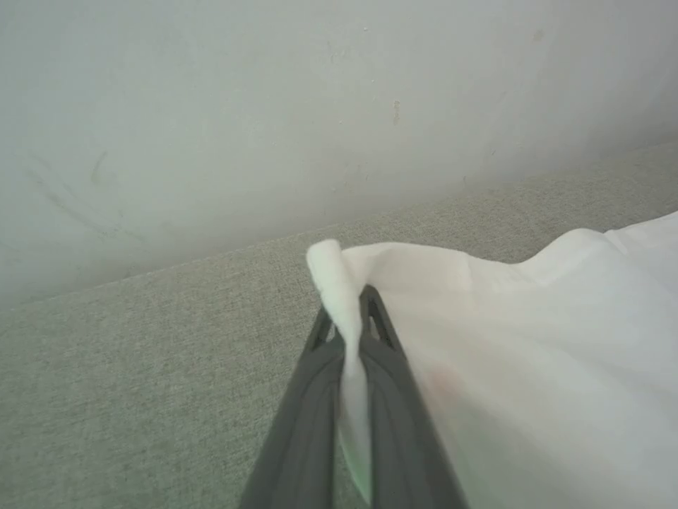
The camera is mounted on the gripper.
Which lies at the greater depth: the point at x=657, y=375 or the pale scuffed wall @ x=196, y=105?
Answer:
The pale scuffed wall @ x=196, y=105.
How far off is the point at x=20, y=244 from whoever took this picture in centimetres?
Answer:
29.1 centimetres.
I'd like the distance from the camera to the point at x=438, y=102. Give it in centimetres.
Answer:
27.9 centimetres.
how far away is the point at x=197, y=182 from the camera in this shot
Give it in centimetres.
Answer:
28.6 centimetres.
How much is the distance from the point at x=183, y=425 to the pale scuffed wall @ x=196, y=105 in centimetres?
Answer:
19.7 centimetres.
Tell me the distance between the camera and the point at x=183, y=425. Give it in centimetres.
Answer:
14.6 centimetres.
